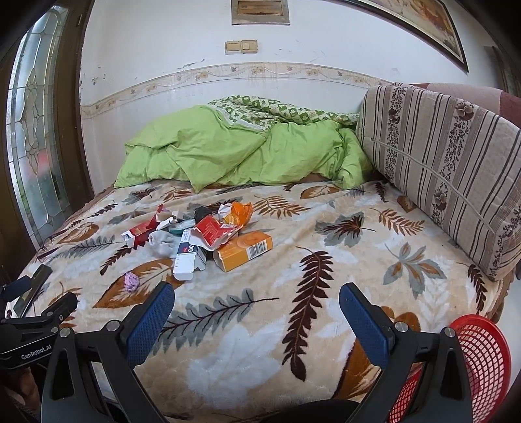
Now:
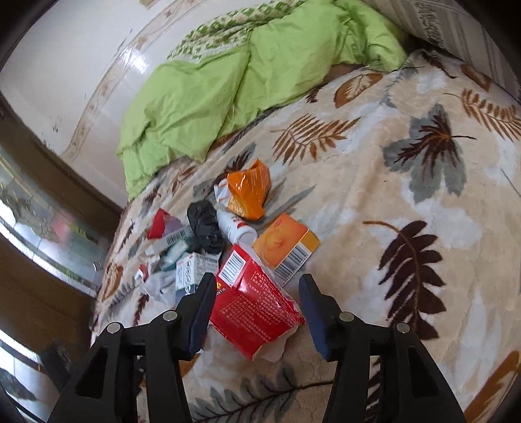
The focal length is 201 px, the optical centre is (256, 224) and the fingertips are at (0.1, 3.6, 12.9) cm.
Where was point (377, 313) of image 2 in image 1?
[298, 275]
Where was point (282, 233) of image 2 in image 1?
[256, 236]
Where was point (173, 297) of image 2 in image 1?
[168, 250]
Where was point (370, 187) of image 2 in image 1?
[303, 235]
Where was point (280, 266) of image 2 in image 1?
[252, 247]
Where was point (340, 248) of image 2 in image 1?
[282, 251]
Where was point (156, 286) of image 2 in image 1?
[160, 238]
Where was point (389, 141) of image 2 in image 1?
[321, 221]
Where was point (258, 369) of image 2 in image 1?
[228, 291]
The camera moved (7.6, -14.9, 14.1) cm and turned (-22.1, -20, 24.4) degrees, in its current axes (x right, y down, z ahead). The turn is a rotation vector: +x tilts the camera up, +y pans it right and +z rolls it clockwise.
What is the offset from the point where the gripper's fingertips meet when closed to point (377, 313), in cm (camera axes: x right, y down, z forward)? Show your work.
Match in image 1: (298, 275)
Lens distortion: too large to triangulate
Depth ≈ 11.7 cm
Right of the camera ≈ 8.9 cm
Down from the camera ≈ 6.5 cm
From the fingertips = (right, down, depth) - fingertips = (8.9, 6.5, 11.7) - (0.1, 3.6, 12.9) = (8.8, 2.9, -1.2) cm
Between the fingers? no
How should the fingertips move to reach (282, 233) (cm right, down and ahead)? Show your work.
Match in image 1: (256, 236)
Lens distortion: small
Corrected for the turn = (256, 236) rotated by (22.1, 20, -24.4) degrees = (318, 138)
Shift in y = 138 - 233 = -95 px
Pixels from centre = 138 - 224 = -86 px
Depth = (focal length * move down - pixels from centre * move ahead) / shift = (201 * (-14.9) - (-86) * 14.1) / (-95) = (-2994.9 - (-1212.6)) / (-95) = -1782.3 / (-95) = 18.8 cm
Right of the camera = (x - centre x) * depth / focal length = (282 - 256) * 18.8 / 201 = 2.4 cm
Down from the camera = (y - centre y) * depth / focal length = (233 - 224) * 18.8 / 201 = 0.8 cm
From the fingertips = (right, down, depth) - fingertips = (2.4, 0.8, 18.8) - (0.1, 3.6, 12.9) = (2.3, -2.8, 5.9) cm
Between the fingers? no
